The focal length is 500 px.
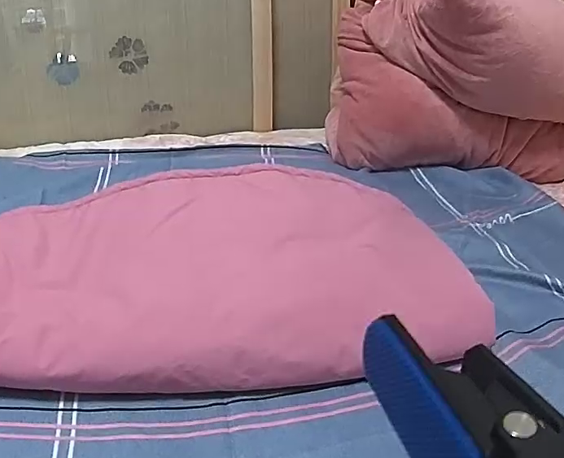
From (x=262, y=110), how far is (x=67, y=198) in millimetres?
619

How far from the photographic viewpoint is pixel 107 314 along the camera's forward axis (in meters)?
0.442

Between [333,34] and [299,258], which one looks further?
[333,34]

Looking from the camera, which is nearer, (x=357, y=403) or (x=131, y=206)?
(x=357, y=403)

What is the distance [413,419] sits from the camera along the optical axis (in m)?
0.100

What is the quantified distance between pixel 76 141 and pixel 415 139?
82.4cm

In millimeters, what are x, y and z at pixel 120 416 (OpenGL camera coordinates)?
(-132, -166, -395)

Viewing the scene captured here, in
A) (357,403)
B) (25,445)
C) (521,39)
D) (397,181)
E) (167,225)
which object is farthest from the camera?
(397,181)

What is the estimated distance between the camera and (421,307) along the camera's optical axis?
1.547ft

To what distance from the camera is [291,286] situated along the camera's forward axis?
456mm

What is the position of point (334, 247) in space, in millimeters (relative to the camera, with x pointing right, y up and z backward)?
(53, -19, -505)

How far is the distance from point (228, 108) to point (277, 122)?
0.140m

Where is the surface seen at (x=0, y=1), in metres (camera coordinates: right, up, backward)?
(-0.664, 0.557, -0.977)

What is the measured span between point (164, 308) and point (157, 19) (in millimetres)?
902

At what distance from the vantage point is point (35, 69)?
3.525 ft

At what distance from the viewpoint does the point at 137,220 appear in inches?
20.85

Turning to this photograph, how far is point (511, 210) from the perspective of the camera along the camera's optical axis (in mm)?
854

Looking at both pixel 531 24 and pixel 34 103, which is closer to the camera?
pixel 531 24

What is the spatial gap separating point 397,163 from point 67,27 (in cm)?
83.2

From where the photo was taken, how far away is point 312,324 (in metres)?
0.439

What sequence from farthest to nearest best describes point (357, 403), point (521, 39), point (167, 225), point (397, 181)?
point (397, 181) > point (521, 39) > point (167, 225) > point (357, 403)

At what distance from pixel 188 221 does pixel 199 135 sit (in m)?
0.786

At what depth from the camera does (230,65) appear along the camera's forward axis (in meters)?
1.206
